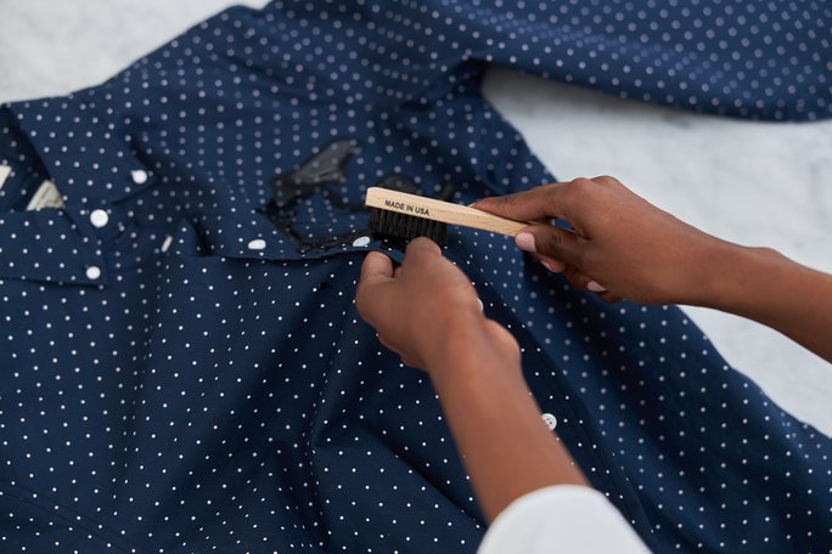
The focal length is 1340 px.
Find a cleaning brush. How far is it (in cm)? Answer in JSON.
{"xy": [427, 218], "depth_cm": 82.5}
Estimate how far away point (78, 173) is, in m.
0.969
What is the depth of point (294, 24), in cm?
103.3
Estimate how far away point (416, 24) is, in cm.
102.1
